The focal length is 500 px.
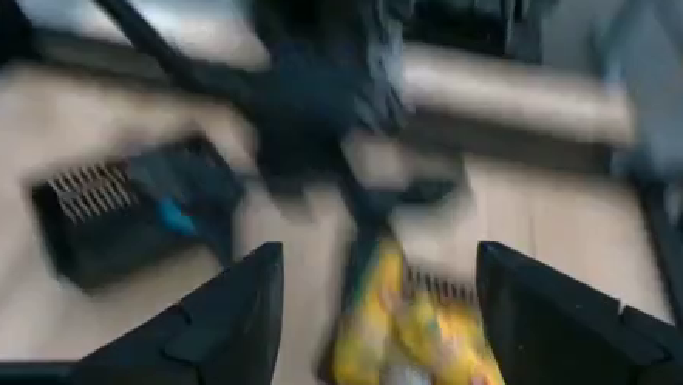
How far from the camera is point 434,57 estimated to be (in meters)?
0.620

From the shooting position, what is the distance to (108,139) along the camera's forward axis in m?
0.496

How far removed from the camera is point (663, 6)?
2.536 metres

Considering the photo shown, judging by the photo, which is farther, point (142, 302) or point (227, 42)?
point (227, 42)

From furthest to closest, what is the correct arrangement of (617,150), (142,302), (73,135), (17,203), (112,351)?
(617,150)
(73,135)
(17,203)
(142,302)
(112,351)

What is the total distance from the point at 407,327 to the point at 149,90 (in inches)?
15.12

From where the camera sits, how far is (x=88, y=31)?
58.7cm

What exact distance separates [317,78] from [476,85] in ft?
1.255

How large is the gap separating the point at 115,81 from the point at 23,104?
9.4 centimetres

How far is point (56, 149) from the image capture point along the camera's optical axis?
48.1cm

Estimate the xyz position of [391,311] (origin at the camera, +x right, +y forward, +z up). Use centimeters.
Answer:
(3.5, 35.2, -8.2)

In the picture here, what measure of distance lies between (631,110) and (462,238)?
11.54 inches

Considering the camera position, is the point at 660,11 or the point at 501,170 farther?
the point at 660,11

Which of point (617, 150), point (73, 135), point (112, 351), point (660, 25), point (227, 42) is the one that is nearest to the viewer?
point (112, 351)

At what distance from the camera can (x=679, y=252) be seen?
45.5cm

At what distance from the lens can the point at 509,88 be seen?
0.590 m

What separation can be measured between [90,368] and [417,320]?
0.329 metres

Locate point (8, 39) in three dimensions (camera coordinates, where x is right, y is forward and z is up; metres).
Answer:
(-0.378, 0.555, 0.174)

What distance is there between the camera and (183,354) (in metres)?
0.061

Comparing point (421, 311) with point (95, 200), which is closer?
point (421, 311)

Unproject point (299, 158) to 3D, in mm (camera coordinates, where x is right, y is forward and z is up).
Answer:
(-22, 263, 18)

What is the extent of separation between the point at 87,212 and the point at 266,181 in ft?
0.697

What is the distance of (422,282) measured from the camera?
1.198ft
